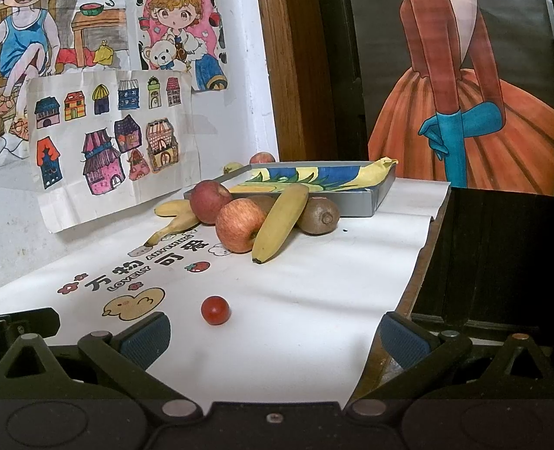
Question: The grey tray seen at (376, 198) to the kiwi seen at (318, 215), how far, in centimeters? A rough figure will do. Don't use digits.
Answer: ten centimetres

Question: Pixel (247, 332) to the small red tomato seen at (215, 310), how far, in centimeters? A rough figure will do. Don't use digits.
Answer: three centimetres

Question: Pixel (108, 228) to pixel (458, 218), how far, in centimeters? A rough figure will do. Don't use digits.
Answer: ninety-two centimetres

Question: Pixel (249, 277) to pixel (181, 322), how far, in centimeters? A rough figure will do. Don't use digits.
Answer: ten centimetres

